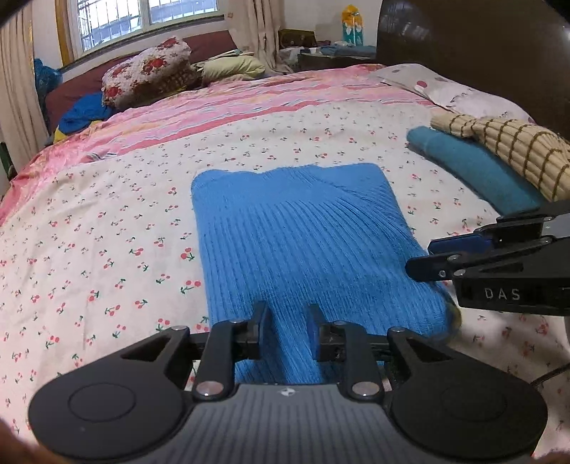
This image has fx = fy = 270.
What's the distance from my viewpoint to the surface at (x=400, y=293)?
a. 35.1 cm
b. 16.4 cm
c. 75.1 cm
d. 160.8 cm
b.
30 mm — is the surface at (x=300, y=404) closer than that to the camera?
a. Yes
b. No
b.
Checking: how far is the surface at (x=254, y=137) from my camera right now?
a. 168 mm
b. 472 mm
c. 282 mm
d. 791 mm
b.
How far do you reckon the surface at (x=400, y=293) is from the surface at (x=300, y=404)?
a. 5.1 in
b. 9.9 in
a.
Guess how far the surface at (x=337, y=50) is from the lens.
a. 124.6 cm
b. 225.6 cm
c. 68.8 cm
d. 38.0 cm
a.
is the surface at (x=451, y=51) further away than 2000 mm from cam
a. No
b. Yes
a.
